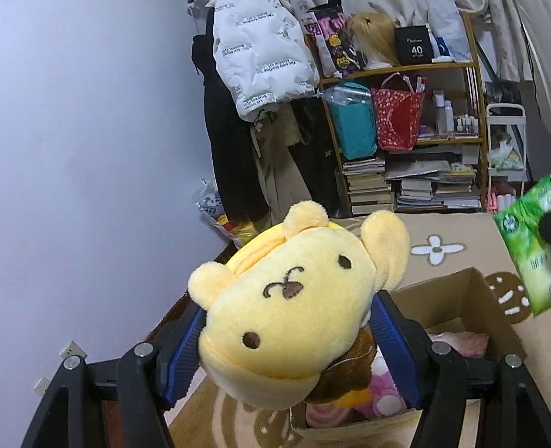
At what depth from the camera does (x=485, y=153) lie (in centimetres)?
86.2

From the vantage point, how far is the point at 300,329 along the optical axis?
3.43 inches

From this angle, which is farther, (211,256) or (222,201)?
(211,256)

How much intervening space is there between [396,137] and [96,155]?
116.6 centimetres

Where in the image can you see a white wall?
[56,158]

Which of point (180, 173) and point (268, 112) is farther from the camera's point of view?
point (180, 173)

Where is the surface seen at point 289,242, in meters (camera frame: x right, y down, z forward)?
(0.006, 0.007, 0.109)

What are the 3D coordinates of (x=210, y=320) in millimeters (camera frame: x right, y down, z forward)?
(-24, 35, 93)

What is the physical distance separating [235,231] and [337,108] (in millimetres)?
700

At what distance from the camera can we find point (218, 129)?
104.8 centimetres

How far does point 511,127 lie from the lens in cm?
90.4

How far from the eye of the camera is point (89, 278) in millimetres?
813

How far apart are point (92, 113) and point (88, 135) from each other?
9.2cm

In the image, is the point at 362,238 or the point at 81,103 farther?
the point at 81,103

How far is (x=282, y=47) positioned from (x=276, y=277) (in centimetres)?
90.5

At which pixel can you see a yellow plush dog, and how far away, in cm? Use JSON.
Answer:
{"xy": [296, 306], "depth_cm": 9.0}

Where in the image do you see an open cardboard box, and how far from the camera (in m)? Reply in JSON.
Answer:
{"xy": [466, 302], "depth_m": 0.292}

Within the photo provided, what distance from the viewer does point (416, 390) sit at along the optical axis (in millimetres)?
58

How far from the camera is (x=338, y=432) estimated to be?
0.649 feet

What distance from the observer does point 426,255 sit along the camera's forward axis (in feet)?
1.511
